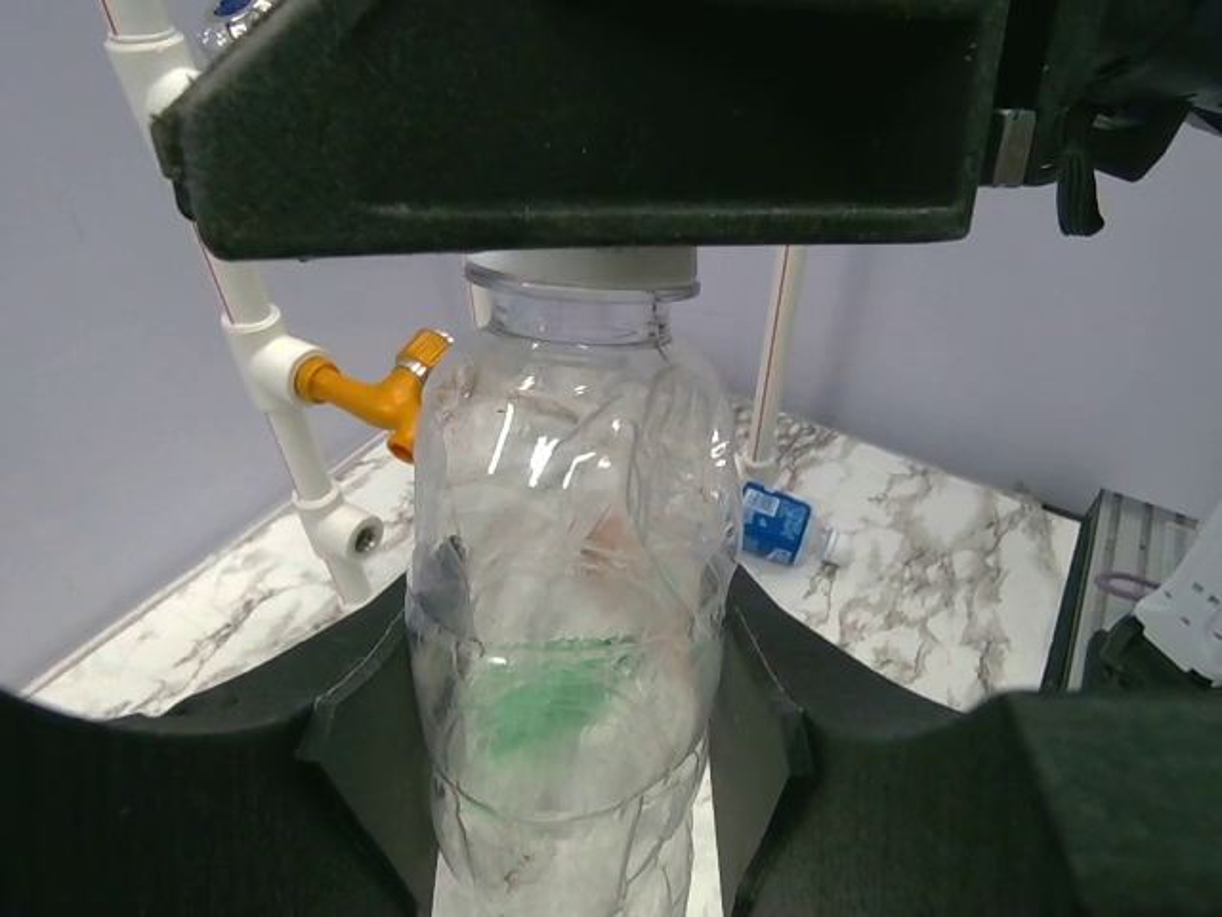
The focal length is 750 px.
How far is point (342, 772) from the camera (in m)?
0.08
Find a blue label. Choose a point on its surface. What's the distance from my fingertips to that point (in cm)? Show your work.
Where the fingertips would meet: pixel (583, 562), depth: about 14.9 cm
Blue label: pixel (774, 516), depth: about 70.7 cm
Forward = object depth - fingertip depth = 70.7 - 14.9 = 55.8 cm
Right of the fingertips: about 15.5 cm
Down from the fingertips: about 2.7 cm
Distance = sqrt(forward^2 + right^2 + down^2) = sqrt(55.8^2 + 15.5^2 + 2.7^2) = 58.0 cm
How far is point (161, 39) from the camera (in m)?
0.34
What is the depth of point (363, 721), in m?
0.08
